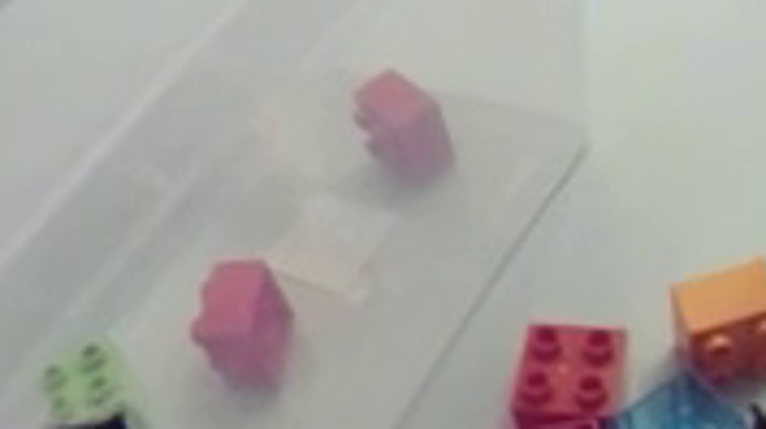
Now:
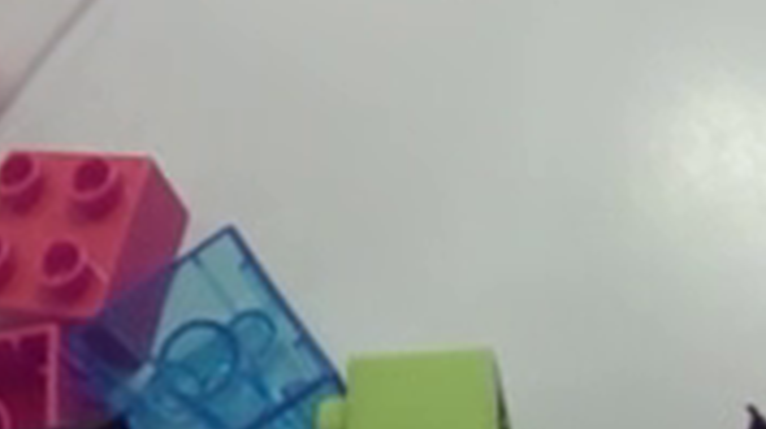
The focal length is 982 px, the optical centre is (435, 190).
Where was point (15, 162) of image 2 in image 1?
[541, 330]
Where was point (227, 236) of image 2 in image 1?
[681, 374]
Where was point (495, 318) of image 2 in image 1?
out of view
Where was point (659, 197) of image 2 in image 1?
out of view
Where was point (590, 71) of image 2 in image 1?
out of view
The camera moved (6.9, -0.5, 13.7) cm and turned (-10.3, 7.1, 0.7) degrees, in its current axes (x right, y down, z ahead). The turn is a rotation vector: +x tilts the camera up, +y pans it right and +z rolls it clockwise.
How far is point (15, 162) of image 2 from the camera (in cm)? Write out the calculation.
Same point in image 1: (541, 330)
Lens distortion: too large to triangulate
Depth ≈ 16.5 cm
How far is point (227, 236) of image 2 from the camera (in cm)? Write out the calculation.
Same point in image 1: (681, 374)
Lens distortion: too large to triangulate
Depth ≈ 14.8 cm
